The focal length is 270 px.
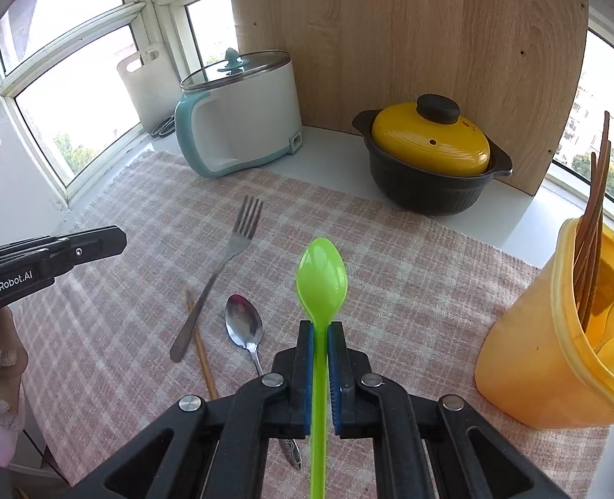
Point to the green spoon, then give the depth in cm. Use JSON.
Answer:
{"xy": [322, 277], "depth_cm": 12.6}

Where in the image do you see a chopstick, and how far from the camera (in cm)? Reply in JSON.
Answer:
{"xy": [201, 346], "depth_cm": 23.0}

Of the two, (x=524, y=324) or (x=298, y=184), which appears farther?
(x=298, y=184)

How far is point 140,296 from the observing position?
0.903 ft

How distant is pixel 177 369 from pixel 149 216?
0.823 ft

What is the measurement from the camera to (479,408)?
6.40 inches

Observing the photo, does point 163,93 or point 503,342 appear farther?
point 163,93

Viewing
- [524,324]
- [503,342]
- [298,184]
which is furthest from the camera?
[298,184]

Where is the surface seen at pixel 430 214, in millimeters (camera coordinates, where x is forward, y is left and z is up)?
(282, -142, 42)

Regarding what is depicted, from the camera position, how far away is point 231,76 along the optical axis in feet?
0.878

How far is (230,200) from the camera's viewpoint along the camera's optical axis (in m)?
0.348

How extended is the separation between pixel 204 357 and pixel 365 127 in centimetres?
30.4

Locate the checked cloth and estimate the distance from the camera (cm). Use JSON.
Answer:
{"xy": [400, 260], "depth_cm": 26.2}

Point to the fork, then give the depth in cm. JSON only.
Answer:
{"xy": [223, 260], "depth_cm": 29.0}

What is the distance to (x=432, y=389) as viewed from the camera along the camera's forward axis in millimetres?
183

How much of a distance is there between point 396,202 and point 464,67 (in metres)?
0.219

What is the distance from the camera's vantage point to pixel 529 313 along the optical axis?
4.75 inches

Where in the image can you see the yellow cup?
(542, 355)

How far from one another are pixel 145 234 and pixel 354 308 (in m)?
0.306

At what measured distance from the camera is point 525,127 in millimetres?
244

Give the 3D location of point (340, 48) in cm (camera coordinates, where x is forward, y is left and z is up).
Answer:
(31.4, -4.7, 30.3)

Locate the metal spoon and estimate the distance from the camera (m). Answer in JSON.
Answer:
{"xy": [244, 325], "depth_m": 0.234}

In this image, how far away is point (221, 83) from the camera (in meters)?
0.271
